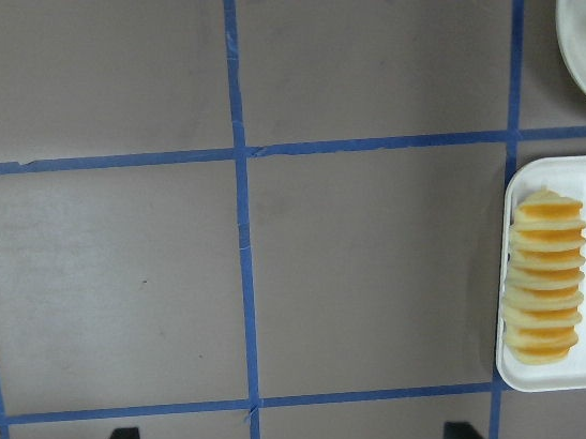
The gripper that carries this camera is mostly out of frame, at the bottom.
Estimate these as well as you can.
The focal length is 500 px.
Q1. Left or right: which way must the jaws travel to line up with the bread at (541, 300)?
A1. Right.

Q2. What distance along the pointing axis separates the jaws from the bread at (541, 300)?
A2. 26.2 centimeters.

